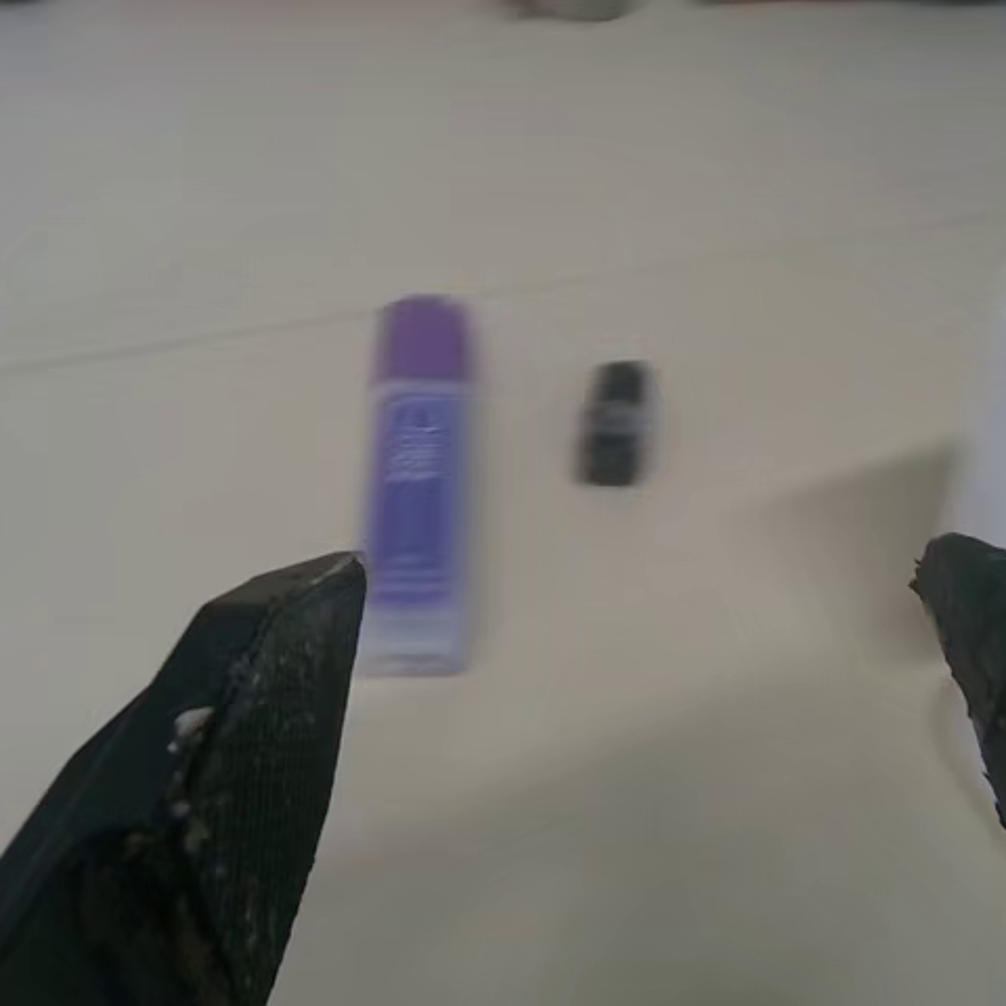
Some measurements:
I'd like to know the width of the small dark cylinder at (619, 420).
1.7 cm

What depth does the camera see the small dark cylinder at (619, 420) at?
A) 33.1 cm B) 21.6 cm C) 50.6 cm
B) 21.6 cm

